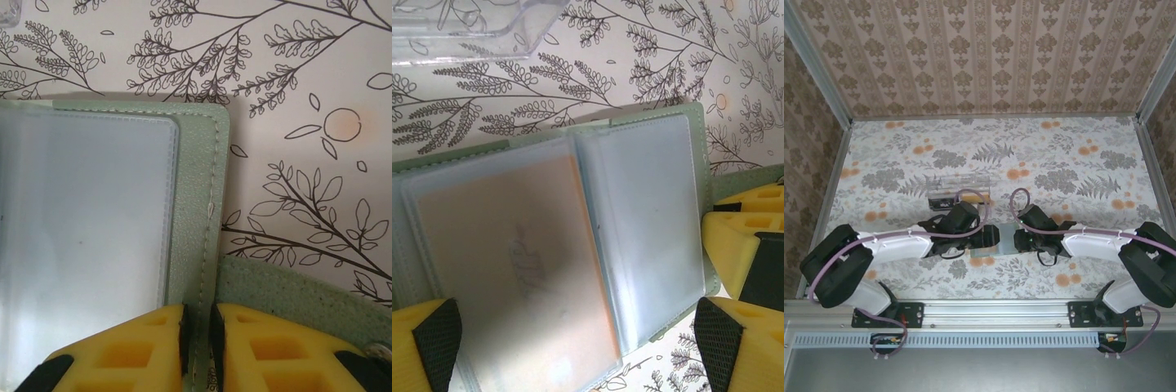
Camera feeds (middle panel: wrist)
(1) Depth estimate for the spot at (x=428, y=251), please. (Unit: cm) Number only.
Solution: 9.0
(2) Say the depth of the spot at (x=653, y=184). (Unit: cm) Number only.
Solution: 14.4
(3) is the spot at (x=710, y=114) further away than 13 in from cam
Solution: nope
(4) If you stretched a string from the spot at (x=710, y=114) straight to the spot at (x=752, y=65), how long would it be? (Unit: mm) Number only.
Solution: 52
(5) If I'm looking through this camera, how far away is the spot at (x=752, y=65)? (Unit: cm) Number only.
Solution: 19.6
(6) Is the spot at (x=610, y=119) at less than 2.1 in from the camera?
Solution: nope
